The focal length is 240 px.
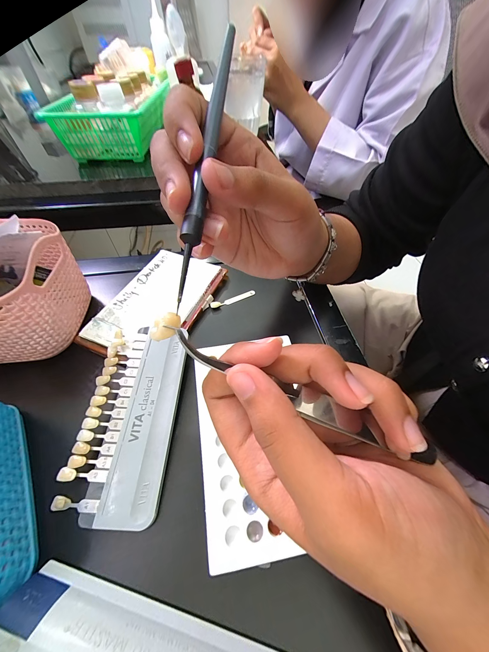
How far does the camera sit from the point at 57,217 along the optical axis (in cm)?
30.5

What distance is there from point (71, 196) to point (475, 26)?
41.6 centimetres

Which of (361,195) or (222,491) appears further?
(361,195)

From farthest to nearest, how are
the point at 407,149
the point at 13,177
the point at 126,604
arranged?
the point at 13,177 > the point at 407,149 > the point at 126,604

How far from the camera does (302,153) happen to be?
569mm

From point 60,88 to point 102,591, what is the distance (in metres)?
1.16

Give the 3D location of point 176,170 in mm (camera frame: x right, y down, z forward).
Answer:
(-28, -64, 98)

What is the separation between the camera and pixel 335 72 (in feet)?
1.49

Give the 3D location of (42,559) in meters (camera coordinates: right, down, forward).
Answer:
(-0.121, 0.140, 0.142)

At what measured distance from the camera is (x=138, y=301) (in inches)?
10.02

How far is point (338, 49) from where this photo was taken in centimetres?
44.0

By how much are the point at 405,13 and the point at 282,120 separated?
0.29 m

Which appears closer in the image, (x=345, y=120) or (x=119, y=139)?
(x=119, y=139)

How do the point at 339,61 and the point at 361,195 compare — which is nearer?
the point at 361,195

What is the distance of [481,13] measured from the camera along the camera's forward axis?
6.23 inches

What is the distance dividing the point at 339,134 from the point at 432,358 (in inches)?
17.30

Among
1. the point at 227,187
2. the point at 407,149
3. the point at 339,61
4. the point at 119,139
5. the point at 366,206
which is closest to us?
the point at 227,187

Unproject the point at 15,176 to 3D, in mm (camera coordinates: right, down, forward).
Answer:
(-480, -314, 496)

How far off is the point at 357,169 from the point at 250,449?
1.749ft

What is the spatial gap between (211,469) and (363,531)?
12.7cm

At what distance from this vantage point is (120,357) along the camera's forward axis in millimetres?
209

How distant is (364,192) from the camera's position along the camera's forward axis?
0.28 metres

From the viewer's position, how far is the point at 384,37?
383 millimetres
